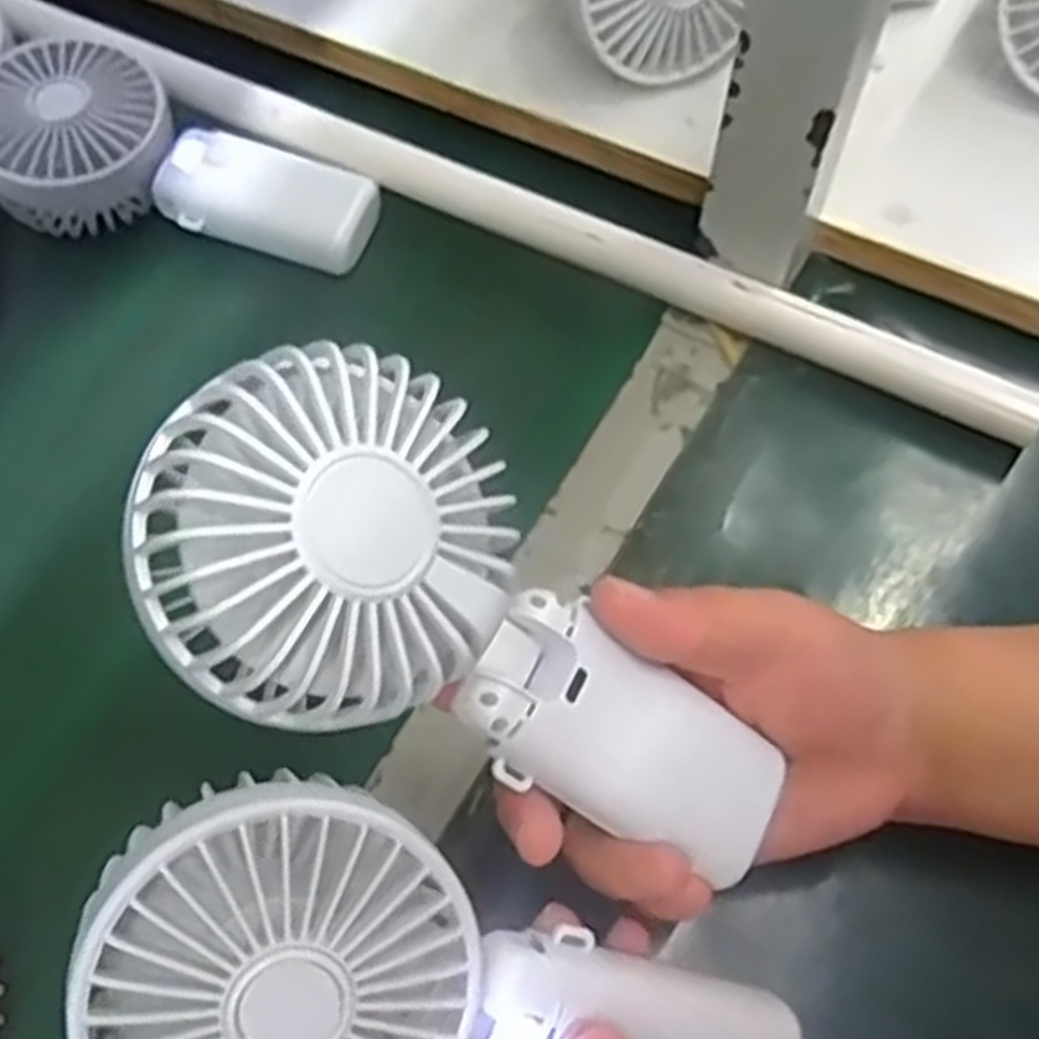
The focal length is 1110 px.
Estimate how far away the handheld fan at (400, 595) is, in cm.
27.1
